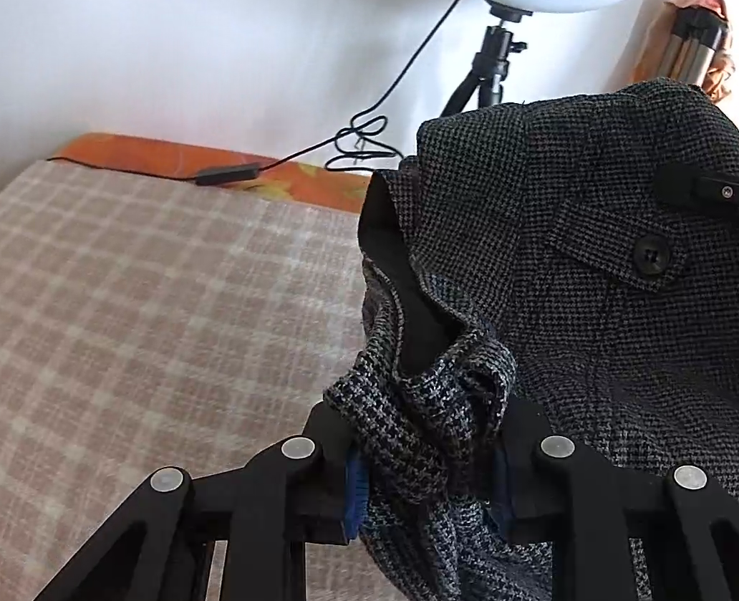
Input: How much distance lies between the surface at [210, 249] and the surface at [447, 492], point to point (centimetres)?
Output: 30.3
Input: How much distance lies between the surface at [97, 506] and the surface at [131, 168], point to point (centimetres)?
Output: 36.7
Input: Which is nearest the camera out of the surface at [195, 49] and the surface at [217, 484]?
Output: surface at [217, 484]
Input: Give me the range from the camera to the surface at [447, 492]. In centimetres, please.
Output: 9.8
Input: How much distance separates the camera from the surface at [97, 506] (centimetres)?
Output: 19.0
